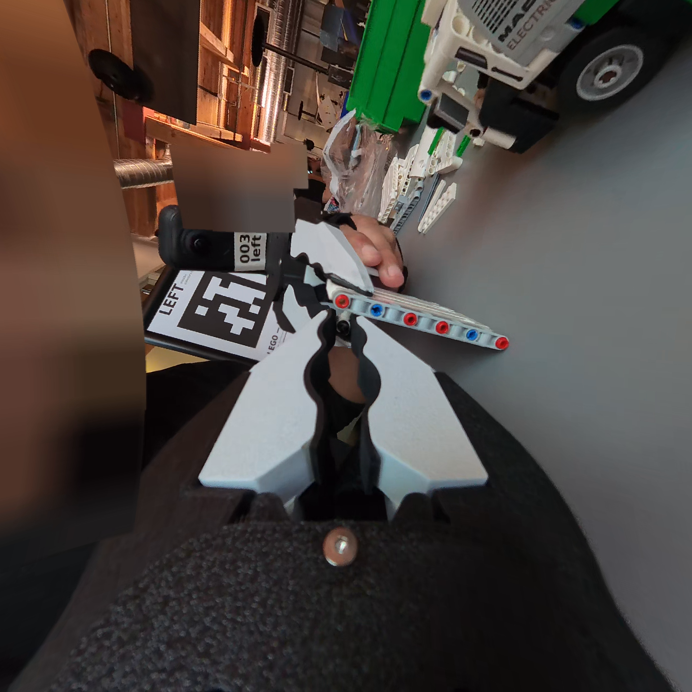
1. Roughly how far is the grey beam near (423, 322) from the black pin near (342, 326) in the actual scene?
around 3.7 cm
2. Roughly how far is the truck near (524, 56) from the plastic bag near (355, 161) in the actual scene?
around 41.9 cm
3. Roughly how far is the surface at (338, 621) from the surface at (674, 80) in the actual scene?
around 17.8 cm
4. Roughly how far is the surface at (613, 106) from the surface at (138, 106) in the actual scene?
around 446.8 cm
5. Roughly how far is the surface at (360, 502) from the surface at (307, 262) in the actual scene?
around 19.5 cm
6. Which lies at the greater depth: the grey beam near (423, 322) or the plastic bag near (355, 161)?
the plastic bag
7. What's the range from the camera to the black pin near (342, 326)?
around 13.9 cm
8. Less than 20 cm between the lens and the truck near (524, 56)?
yes
